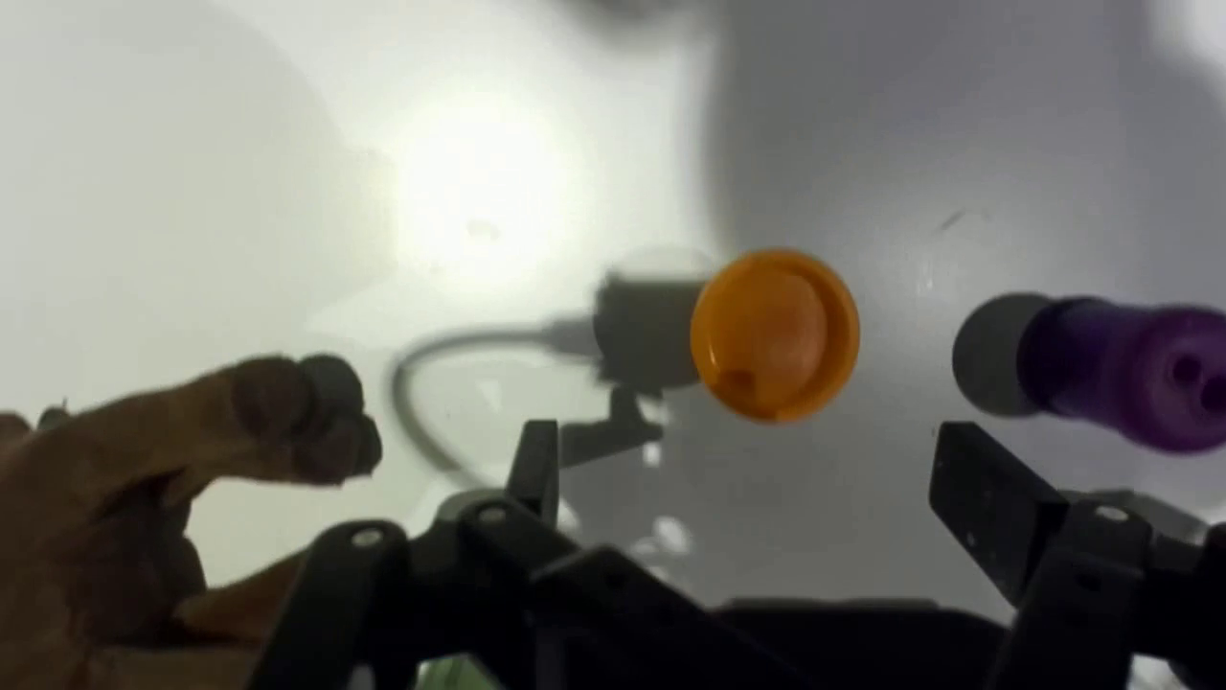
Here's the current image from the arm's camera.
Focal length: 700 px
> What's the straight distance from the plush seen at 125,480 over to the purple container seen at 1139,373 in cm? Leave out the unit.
31.5
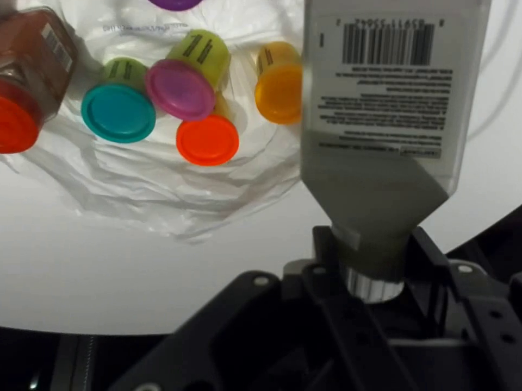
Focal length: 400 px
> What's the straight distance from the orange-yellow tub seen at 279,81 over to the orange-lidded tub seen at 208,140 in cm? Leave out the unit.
8.0
